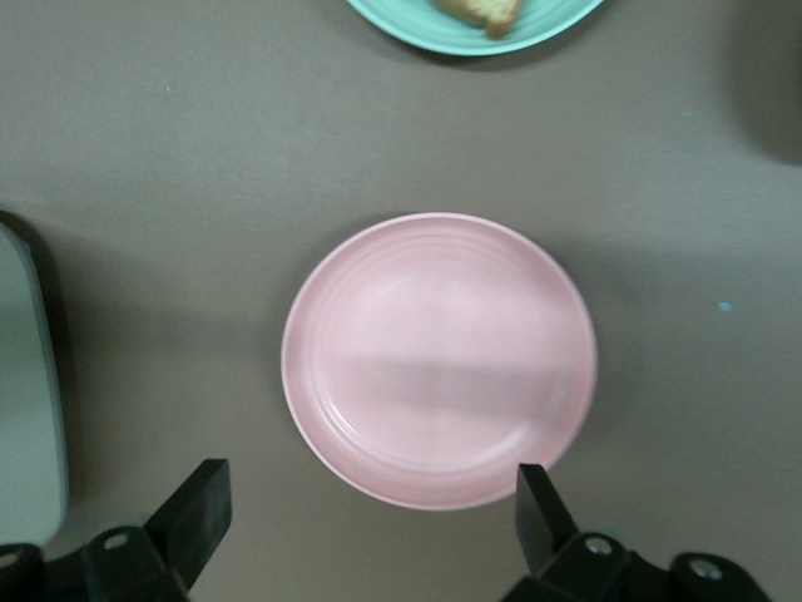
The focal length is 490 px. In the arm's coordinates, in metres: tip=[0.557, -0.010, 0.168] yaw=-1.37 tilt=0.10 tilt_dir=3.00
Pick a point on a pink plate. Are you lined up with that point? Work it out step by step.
Pink plate: pixel (439, 350)
Going straight down, the gripper lands at: (397, 354)
Error right in the image ≈ 0.028 m
Error up in the image ≈ 0.001 m
Image right, in the arm's axes = (cos(yaw), sin(yaw)) = (cos(-1.37), sin(-1.37)) = (0.199, -0.980)
Image up, in the arm's axes = (-sin(yaw), cos(yaw)) = (0.980, 0.199)
Move = error right * image right + error up * image up = 0.028 * (0.199, -0.980) + 0.001 * (0.980, 0.199) = (0.007, -0.027) m
New position = tip + move = (0.557, -0.010) + (0.007, -0.027) = (0.564, -0.037) m
Distance to move = sqrt(0.007^2 + (-0.027)^2) = 0.028 m
Lined up (within 0.02 m)? 0.028 >= 0.02, so no
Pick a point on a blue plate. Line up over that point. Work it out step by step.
Blue plate: pixel (416, 21)
Going straight down, the gripper lands at: (397, 354)
Error right in the image ≈ 0.016 m
Error up in the image ≈ 0.202 m
Image right, in the arm's axes = (cos(yaw), sin(yaw)) = (cos(-1.37), sin(-1.37)) = (0.199, -0.980)
Image up, in the arm's axes = (-sin(yaw), cos(yaw)) = (0.980, 0.199)
Move = error right * image right + error up * image up = 0.016 * (0.199, -0.980) + 0.202 * (0.980, 0.199) = (0.201, 0.025) m
New position = tip + move = (0.557, -0.010) + (0.201, 0.025) = (0.758, 0.015) m
Distance to move = sqrt(0.201^2 + 0.025^2) = 0.203 m
Lined up already (within 0.02 m)? 0.203 >= 0.02, so no
